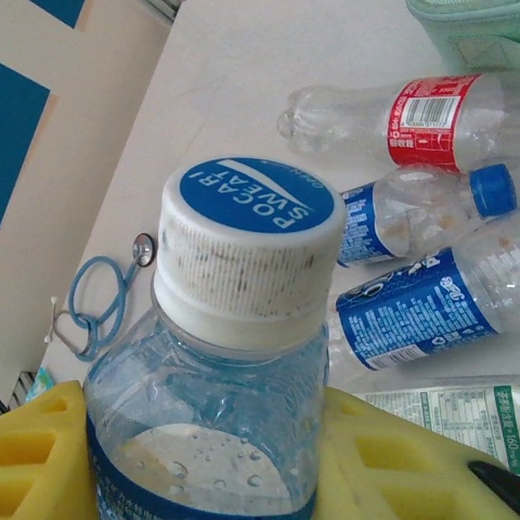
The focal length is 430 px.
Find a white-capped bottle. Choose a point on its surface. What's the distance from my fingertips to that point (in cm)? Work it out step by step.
Where the fingertips would meet: at (204, 412), depth ~ 9.4 cm
White-capped bottle: at (206, 400), depth ~ 7.0 cm
Ahead = object depth - fingertip depth = 7.0 - 9.4 = -2.4 cm
Right of the fingertips ~ 0.0 cm
Down from the fingertips ~ -1.1 cm
Distance = sqrt(ahead**2 + right**2 + down**2) = sqrt((-2.4)**2 + 0.0**2 + (-1.1)**2) = 2.6 cm
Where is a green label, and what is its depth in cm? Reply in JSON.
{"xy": [502, 392], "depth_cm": 20.6}
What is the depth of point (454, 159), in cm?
26.6
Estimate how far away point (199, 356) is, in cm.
7.1
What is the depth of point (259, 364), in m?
0.071
